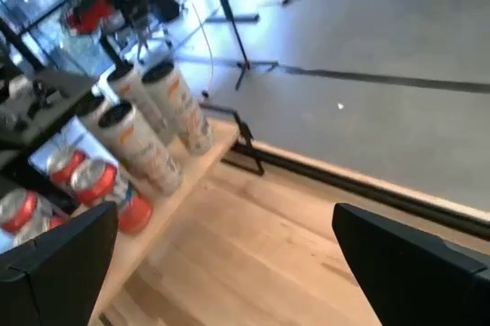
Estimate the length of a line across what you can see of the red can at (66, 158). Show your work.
True span ≈ 6.1 cm
Edge pixels: (53, 181), (74, 146)
Span in the image = √((74 − 53)² + (181 − 146)²) = 41 px
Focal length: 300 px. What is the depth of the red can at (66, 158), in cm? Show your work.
Distance = focal length × true span ÷ span in the image = 300 × 6.1 ÷ 41 = 44.6 cm
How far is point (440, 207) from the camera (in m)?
0.424
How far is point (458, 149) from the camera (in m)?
1.348
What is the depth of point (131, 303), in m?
0.547
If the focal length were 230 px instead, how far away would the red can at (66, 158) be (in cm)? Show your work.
Distance = focal length × true span ÷ span in the image = 230 × 6.1 ÷ 41 = 34.2 cm
